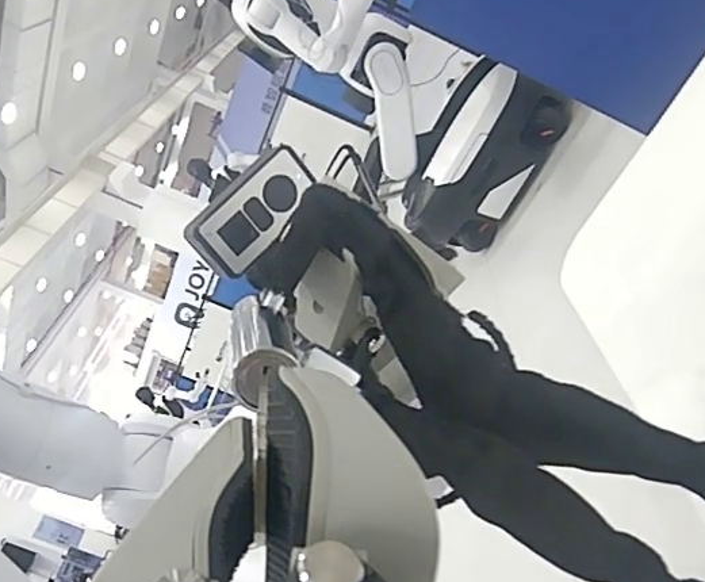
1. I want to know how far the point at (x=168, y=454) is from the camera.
Maybe 57.8 cm.
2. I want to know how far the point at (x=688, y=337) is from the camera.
Maybe 50.7 cm.
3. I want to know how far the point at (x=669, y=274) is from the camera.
Maybe 57.0 cm.
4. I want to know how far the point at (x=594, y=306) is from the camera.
Maybe 64.2 cm.
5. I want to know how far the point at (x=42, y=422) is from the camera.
Maybe 52.8 cm.
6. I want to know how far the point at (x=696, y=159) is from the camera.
Maybe 62.1 cm.
